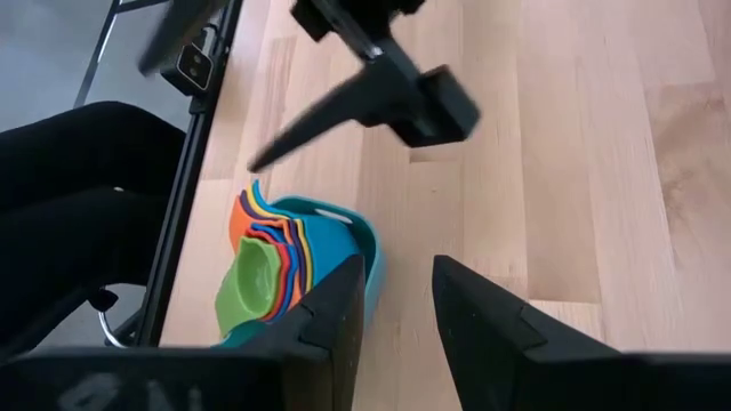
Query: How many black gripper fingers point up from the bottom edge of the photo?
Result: Two
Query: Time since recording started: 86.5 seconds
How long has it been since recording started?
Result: 86.5 seconds
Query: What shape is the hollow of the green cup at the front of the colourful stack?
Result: A rounded oval
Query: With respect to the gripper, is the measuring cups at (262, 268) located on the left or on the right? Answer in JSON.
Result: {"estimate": "left"}
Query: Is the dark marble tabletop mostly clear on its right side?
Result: The right side is mostly clear, but the tabletop is pale wood, not dark marble.
